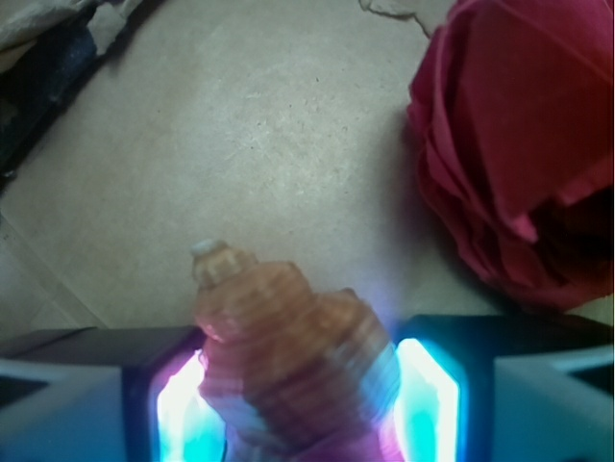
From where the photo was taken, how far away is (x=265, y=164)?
0.212ft

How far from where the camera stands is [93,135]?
2.53 inches

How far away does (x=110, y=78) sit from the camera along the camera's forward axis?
0.211ft

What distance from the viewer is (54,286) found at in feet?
0.21

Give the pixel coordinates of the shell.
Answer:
(289, 366)

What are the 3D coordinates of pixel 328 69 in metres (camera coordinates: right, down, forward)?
(0.007, -0.035, 0.065)

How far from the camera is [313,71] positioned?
65 millimetres

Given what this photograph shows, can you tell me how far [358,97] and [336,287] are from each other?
3.9 cm

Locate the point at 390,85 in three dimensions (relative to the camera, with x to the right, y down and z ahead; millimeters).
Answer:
(21, -32, 66)

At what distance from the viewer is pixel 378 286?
2.52 inches

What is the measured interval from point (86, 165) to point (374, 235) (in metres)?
0.06

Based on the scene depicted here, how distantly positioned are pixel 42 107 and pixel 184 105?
29 mm

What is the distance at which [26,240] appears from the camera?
0.06m

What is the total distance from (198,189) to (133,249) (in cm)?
1.8

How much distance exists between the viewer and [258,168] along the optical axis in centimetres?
6.4
